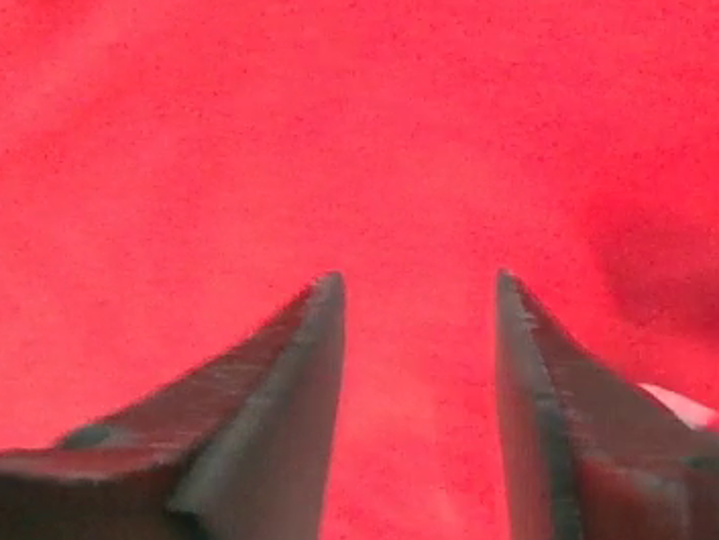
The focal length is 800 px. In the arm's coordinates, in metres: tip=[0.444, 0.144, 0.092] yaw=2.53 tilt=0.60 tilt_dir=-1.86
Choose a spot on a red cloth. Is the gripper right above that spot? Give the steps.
Red cloth: pixel (182, 11)
Spot straight below the gripper: (483, 185)
Gap right in the picture: about -0.083 m
Gap up in the picture: about 0.043 m
Picture right, in the arm's axes = (cos(yaw), sin(yaw)) = (cos(2.53), sin(2.53)) = (-0.819, 0.574)
Picture up, in the arm's axes = (-sin(yaw), cos(yaw)) = (-0.574, -0.819)
Move = gap right * picture right + gap up * picture up = -0.083 * (-0.819, 0.574) + 0.043 * (-0.574, -0.819) = (0.043, -0.083) m
New position = tip + move = (0.444, 0.144) + (0.043, -0.083) = (0.487, 0.061) m
Distance to move = sqrt(0.043^2 + (-0.083)^2) = 0.093 m
Lined up (within 0.02 m)? 0.093 >= 0.02, so no
